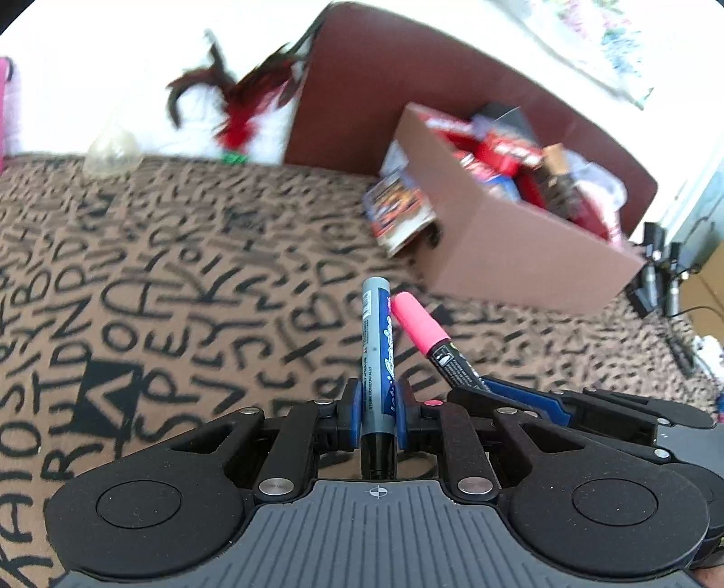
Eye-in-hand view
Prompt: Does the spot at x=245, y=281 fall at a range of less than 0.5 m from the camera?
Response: yes

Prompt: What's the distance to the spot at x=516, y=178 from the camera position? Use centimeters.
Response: Close to 33.1 cm.

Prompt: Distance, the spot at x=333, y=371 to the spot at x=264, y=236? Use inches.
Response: Close to 6.0 in.

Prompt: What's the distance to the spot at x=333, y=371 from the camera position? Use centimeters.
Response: That's 23.2 cm.

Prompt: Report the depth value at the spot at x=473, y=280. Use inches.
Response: 12.6 in.

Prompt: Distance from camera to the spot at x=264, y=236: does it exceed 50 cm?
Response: no

